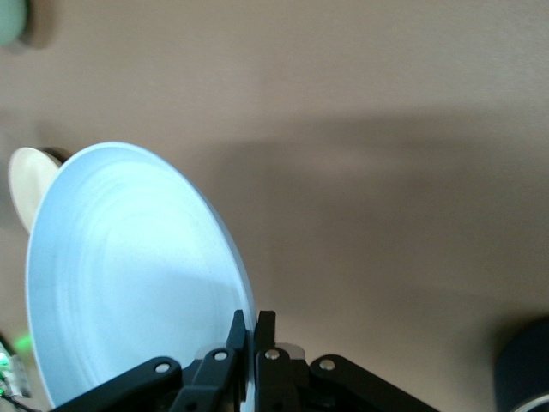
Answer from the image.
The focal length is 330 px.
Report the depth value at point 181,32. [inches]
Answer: 14.6
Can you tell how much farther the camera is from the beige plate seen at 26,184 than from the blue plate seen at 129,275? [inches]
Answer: 14.4
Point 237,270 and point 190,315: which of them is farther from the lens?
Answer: point 190,315
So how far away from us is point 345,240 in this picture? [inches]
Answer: 13.6
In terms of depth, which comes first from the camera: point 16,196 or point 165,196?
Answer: point 165,196
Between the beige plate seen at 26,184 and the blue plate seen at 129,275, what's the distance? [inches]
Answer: 20.2
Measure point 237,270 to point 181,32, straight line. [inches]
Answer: 12.8
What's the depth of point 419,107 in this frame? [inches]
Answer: 11.0
